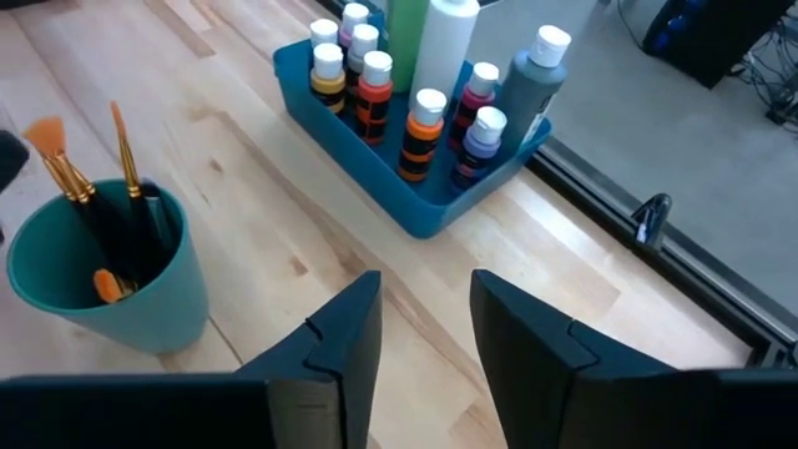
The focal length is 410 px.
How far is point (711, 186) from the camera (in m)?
1.790
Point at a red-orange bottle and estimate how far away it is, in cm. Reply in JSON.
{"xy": [375, 85], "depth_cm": 39.1}
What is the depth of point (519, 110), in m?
0.369
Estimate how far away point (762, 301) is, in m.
1.474
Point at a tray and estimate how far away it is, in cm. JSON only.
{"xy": [422, 205], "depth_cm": 34.2}
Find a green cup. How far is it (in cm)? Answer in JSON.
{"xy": [153, 322], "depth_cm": 24.1}
